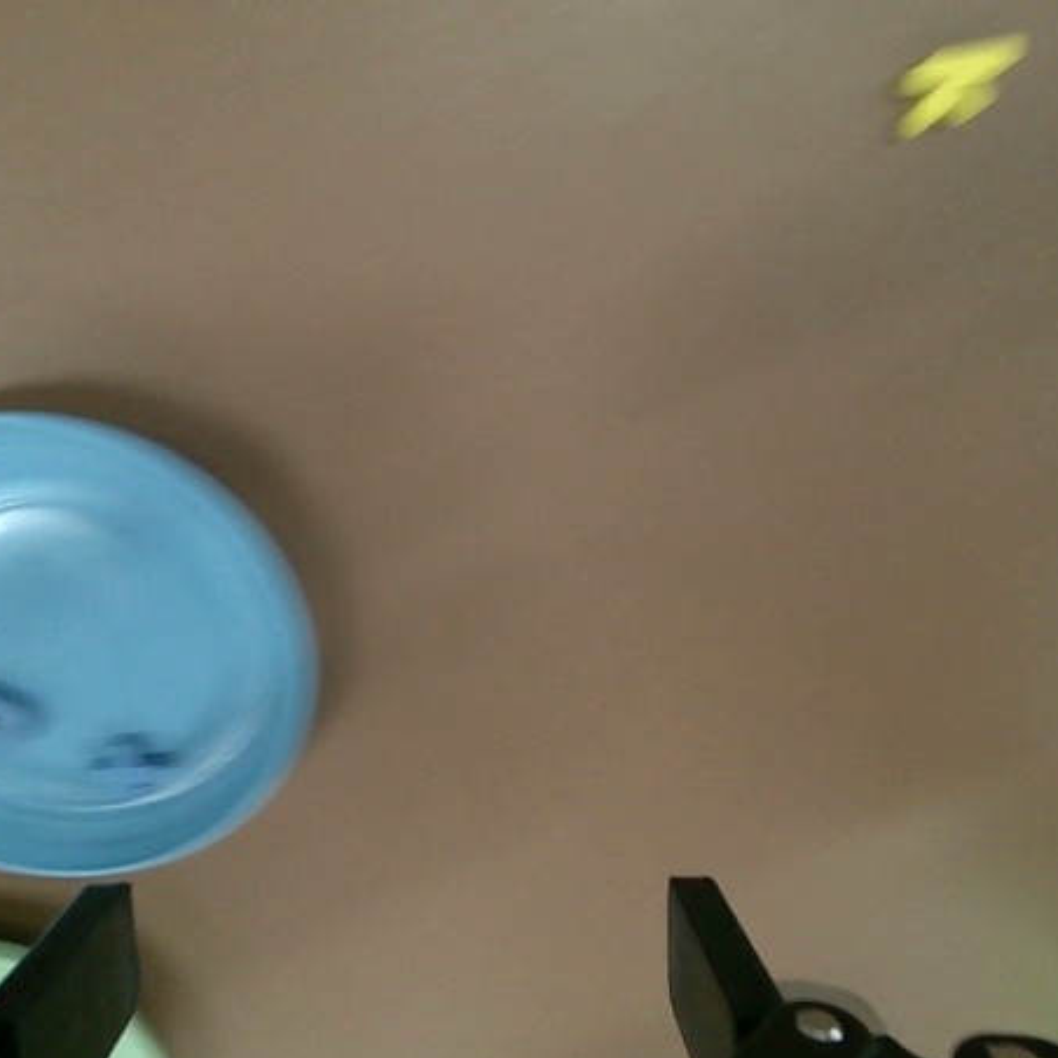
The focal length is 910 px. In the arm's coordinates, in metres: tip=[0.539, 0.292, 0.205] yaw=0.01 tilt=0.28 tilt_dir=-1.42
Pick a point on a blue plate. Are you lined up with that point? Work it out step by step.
Blue plate: pixel (38, 642)
Going straight down, the gripper lands at: (406, 512)
Error right in the picture ~ -0.151 m
Error up in the picture ~ -0.049 m
Picture right, in the arm's axes = (cos(yaw), sin(yaw)) = (cos(0.01), sin(0.01)) = (1.000, 0.010)
Picture up, in the arm's axes = (-sin(yaw), cos(yaw)) = (-0.010, 1.000)
Move = error right * picture right + error up * picture up = -0.151 * (1.000, 0.010) + (-0.049) * (-0.010, 1.000) = (-0.151, -0.051) m
New position = tip + move = (0.539, 0.292) + (-0.151, -0.051) = (0.388, 0.241) m
Length of the move = sqrt((-0.151)**2 + (-0.051)**2) = 0.159 m
Lined up (within 0.02 m)? 0.159 >= 0.02, so no
